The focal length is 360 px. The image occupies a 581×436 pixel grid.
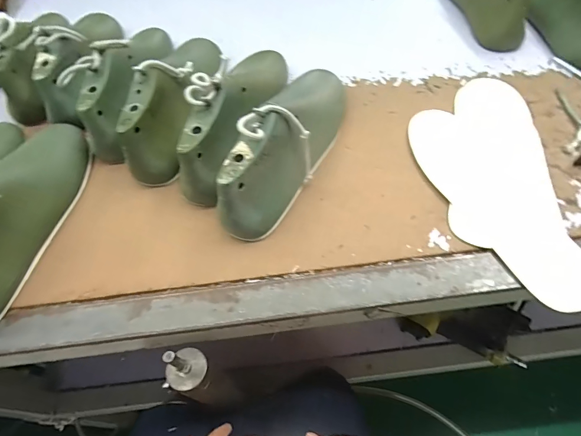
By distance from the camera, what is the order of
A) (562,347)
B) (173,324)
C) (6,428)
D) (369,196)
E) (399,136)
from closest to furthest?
(173,324) < (369,196) < (399,136) < (562,347) < (6,428)

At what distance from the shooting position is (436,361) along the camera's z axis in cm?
64.1

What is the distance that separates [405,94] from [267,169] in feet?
0.803

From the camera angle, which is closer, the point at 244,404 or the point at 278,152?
the point at 278,152

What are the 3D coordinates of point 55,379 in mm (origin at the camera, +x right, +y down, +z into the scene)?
(-430, 295, 657)

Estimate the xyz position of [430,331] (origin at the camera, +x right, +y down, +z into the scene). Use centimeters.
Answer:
(25.0, 20.3, 64.1)

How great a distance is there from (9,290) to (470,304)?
1.416 feet

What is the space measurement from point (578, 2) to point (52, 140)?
2.284ft

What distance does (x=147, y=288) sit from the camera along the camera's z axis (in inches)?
13.88

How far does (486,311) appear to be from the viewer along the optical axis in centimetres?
65.9

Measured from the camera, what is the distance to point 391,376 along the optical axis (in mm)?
635

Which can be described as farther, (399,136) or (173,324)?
(399,136)

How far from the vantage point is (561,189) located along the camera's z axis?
372 millimetres

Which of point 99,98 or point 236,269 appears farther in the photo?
point 99,98

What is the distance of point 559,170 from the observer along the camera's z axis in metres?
0.385

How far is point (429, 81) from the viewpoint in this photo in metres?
0.488

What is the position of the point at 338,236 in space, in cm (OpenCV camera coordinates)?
(4.8, 1.8, 36.5)

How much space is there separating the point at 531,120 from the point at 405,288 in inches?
10.68

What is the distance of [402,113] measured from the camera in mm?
453

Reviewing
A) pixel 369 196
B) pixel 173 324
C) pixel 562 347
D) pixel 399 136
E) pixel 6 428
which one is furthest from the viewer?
pixel 6 428

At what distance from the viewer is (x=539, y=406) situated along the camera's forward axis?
0.895 m

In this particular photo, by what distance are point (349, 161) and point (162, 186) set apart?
0.219 m
